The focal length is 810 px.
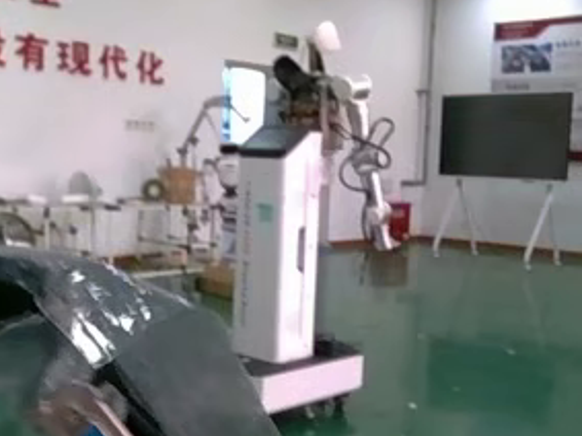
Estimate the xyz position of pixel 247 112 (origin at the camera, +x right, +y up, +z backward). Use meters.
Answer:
(-0.363, 0.897, -6.973)

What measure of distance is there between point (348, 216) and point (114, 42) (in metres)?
2.55

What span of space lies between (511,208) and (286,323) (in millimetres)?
4927

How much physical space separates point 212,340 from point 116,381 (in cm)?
3.2

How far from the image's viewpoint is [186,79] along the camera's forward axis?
6.75 m

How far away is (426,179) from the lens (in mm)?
8108

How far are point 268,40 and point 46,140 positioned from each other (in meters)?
2.25

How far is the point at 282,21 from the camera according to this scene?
24.129 ft

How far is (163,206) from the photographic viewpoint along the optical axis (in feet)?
19.90

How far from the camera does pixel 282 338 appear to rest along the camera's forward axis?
3.11m

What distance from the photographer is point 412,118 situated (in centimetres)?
819.0

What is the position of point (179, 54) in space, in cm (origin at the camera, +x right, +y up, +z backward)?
(-90.3, 133.1, -671.9)

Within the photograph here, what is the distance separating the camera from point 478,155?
296.57 inches

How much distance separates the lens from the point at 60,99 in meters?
6.09

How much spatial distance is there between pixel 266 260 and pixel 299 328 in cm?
30.9

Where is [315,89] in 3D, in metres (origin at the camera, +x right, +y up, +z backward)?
(0.100, 0.509, -3.248)

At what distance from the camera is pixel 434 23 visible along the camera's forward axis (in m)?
8.35
